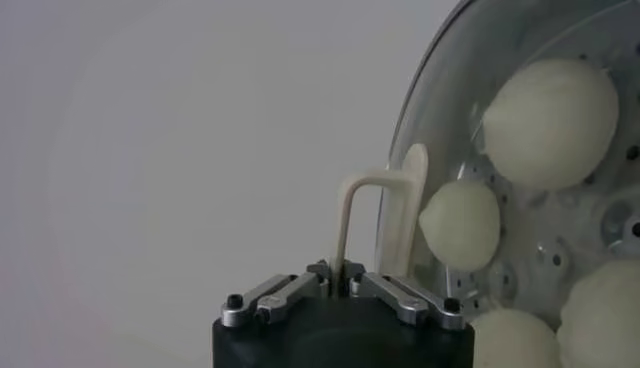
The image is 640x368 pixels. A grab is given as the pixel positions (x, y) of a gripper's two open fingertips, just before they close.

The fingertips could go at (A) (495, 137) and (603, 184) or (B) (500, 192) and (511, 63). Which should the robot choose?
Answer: A

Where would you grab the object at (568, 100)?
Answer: [[531, 197], [553, 49]]

